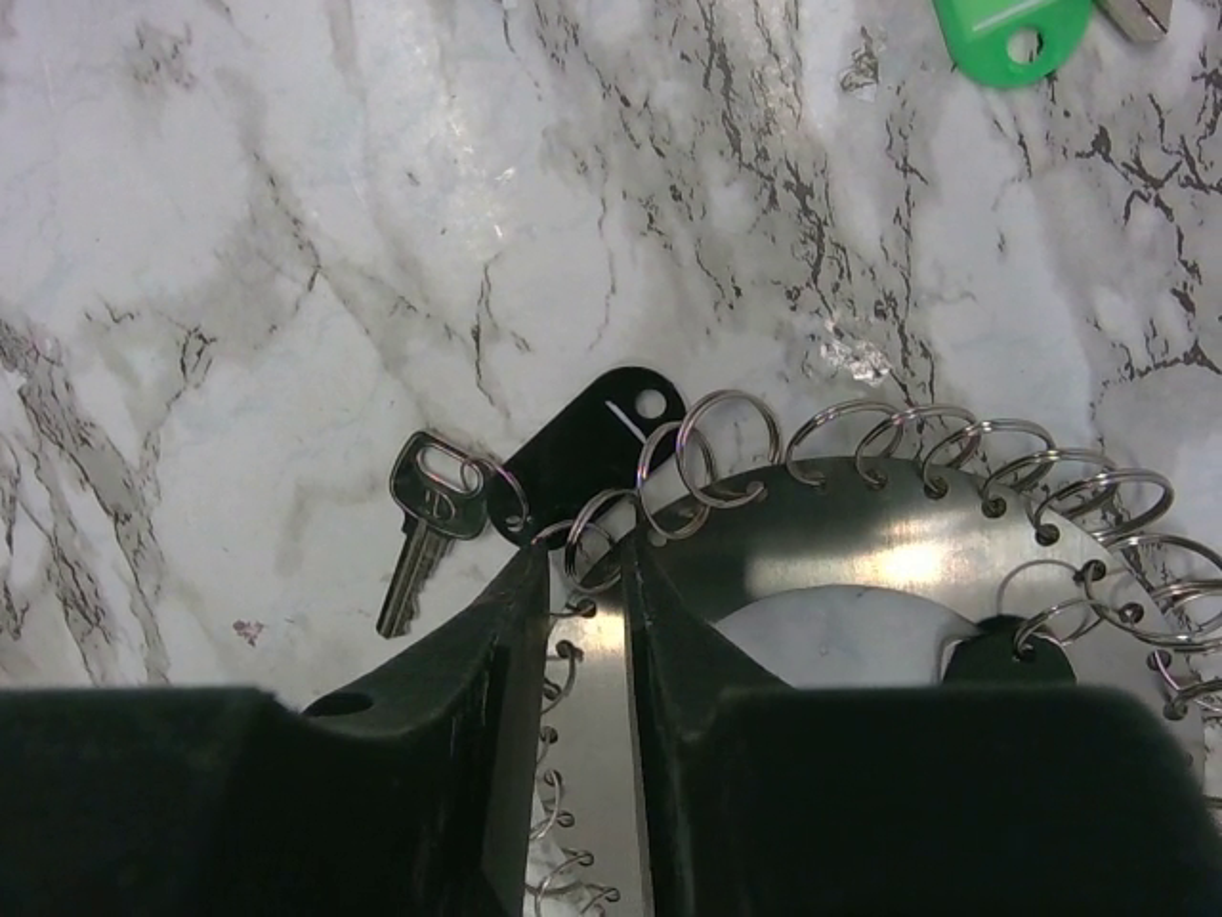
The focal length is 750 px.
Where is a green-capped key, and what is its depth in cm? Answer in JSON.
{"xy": [974, 39], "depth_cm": 12.7}
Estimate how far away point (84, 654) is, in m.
0.199
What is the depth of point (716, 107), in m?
0.138
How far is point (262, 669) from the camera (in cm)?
18.9
